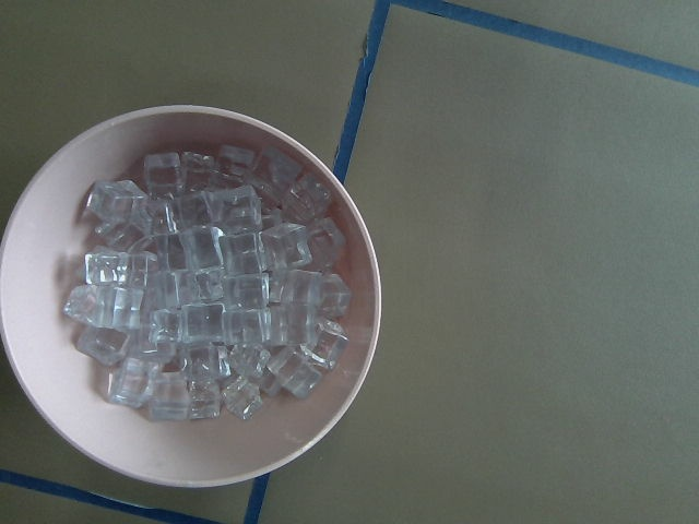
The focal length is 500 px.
The span of the ice located at (101, 343) from edge to edge is 1 inch.
